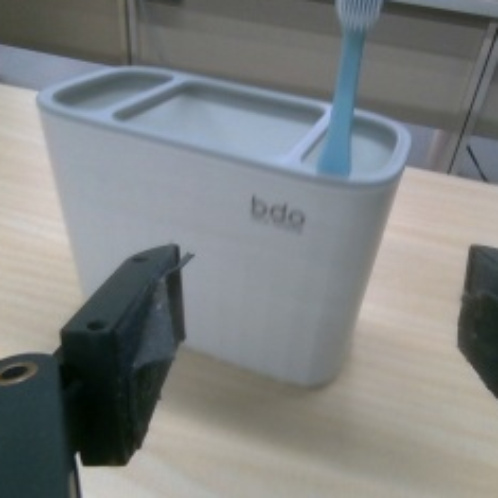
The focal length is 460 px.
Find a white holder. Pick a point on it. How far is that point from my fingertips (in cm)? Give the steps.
Where the fingertips would meet: pixel (317, 279), depth ~ 11.2 cm
White holder: pixel (225, 253), depth ~ 18.9 cm
Ahead = object depth - fingertip depth = 18.9 - 11.2 = 7.7 cm
Right of the fingertips ~ -3.1 cm
Down from the fingertips ~ -0.5 cm
Total distance = sqrt(ahead**2 + right**2 + down**2) = sqrt(7.7**2 + (-3.1)**2 + (-0.5)**2) = 8.3 cm
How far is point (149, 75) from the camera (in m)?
0.231
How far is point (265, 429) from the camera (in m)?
0.204
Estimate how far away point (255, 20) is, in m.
1.437
